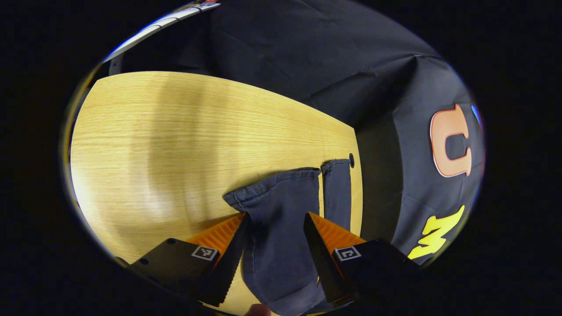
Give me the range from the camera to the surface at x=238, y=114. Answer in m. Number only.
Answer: 0.149
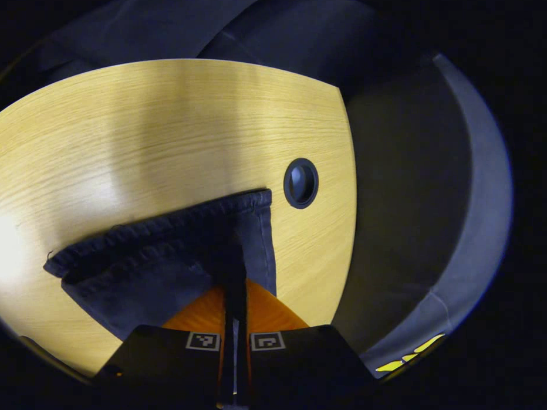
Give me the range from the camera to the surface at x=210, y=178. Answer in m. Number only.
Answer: 0.133
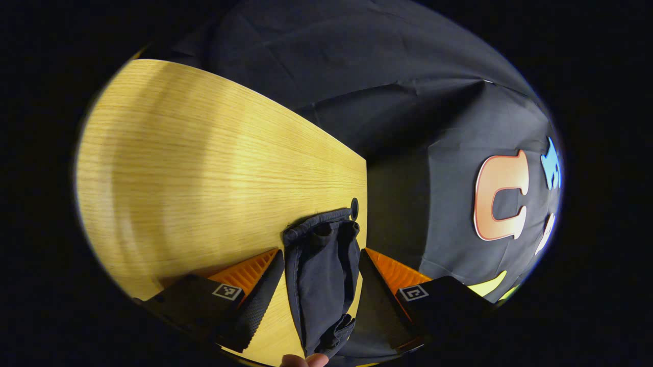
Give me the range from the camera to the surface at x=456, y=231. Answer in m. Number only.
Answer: 0.313
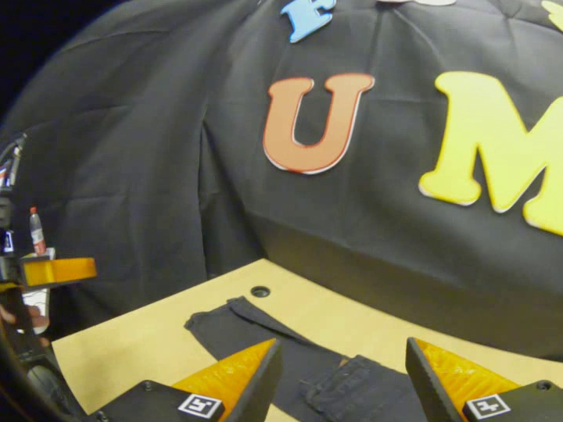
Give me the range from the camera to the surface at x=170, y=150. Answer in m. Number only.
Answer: 0.867
